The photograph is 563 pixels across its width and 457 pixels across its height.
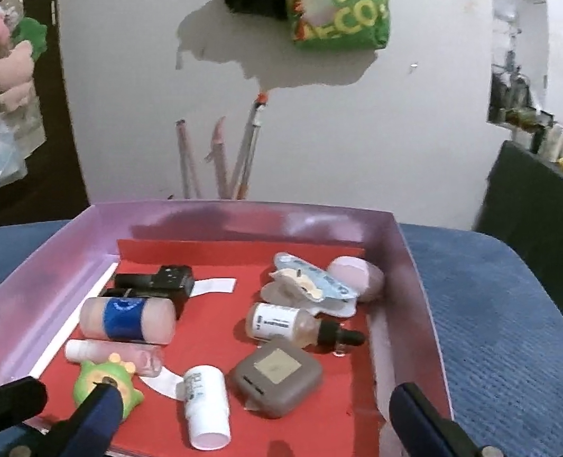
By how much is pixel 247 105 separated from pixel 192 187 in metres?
0.42

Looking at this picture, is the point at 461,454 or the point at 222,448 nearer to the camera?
the point at 461,454

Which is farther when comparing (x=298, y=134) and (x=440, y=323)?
(x=298, y=134)

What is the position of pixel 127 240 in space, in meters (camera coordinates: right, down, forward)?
(-0.162, 0.008, 0.317)

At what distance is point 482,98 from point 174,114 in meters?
1.22

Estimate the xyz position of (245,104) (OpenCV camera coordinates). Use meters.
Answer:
(-0.126, -0.474, 1.164)

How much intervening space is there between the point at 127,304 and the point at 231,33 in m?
1.13

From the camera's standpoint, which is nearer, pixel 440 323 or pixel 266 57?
pixel 440 323

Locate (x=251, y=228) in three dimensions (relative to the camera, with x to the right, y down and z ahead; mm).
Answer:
(-28, 0, 311)

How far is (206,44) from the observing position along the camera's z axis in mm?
1055

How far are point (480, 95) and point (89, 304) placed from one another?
1.38 m

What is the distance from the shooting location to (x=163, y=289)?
0.860 ft

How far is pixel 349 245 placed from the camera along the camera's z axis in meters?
0.30

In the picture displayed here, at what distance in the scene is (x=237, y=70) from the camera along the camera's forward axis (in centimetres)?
110.2

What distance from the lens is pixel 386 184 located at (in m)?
1.25

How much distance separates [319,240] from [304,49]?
90.7 centimetres

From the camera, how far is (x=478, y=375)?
0.20 m

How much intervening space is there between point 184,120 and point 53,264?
1070mm

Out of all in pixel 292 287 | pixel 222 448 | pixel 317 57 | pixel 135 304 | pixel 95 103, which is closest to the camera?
pixel 222 448

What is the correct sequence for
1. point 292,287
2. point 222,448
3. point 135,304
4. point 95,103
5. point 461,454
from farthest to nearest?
point 95,103
point 292,287
point 135,304
point 222,448
point 461,454

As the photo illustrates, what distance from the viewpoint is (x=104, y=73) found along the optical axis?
110.8 centimetres

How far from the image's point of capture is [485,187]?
1.20m

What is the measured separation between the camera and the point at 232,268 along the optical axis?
315 mm
